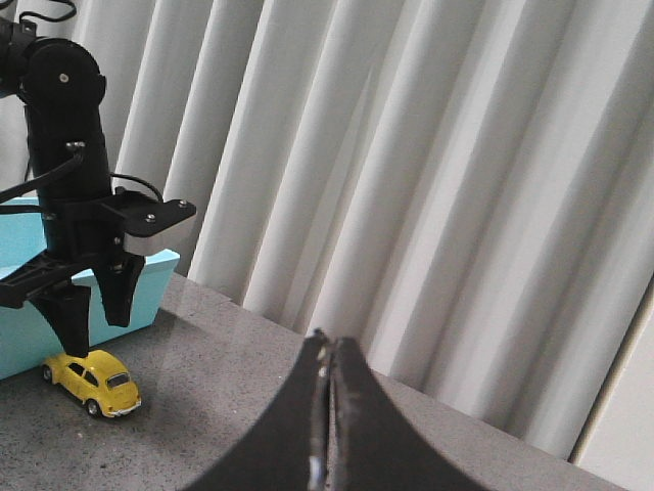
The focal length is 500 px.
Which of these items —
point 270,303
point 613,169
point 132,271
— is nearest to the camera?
point 132,271

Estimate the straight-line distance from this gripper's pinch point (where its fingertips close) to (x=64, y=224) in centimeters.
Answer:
35.5

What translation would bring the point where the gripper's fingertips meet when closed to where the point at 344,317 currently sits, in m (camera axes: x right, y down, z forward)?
(0.022, 0.103, 0.696)

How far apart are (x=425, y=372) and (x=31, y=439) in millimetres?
540

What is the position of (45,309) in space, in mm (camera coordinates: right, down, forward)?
(-239, 63, 424)

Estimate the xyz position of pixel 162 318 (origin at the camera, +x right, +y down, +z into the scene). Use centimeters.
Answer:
(-23.7, 11.9, 71.1)

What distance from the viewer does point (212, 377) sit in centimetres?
60.5

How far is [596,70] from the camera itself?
64.5 centimetres

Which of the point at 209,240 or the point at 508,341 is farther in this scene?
the point at 209,240

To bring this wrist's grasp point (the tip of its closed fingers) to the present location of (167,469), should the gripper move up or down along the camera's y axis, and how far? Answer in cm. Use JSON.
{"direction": "down", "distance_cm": 17.3}

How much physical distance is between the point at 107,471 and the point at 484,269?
537mm

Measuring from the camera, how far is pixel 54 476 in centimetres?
39.5

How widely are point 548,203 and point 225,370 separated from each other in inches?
18.82

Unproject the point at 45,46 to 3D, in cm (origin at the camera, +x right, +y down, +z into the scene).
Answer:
(-20.2, -13.3, 35.7)

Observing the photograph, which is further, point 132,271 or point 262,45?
point 262,45

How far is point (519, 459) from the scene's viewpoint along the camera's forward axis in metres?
0.65

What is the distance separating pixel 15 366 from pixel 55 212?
7.56 inches

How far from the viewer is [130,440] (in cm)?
46.0

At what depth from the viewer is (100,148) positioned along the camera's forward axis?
40.4cm

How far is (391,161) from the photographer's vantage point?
73.9 cm

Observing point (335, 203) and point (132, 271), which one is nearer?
point (132, 271)

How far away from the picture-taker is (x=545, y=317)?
0.71 meters

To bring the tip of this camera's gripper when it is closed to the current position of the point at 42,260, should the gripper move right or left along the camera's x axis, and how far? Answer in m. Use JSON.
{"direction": "left", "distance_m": 0.235}

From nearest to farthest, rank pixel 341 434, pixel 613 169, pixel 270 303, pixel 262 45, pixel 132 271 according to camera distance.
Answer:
1. pixel 341 434
2. pixel 132 271
3. pixel 613 169
4. pixel 262 45
5. pixel 270 303

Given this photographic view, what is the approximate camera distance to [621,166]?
675mm

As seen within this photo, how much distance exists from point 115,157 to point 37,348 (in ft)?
1.83

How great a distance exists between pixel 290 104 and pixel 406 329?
0.41 meters
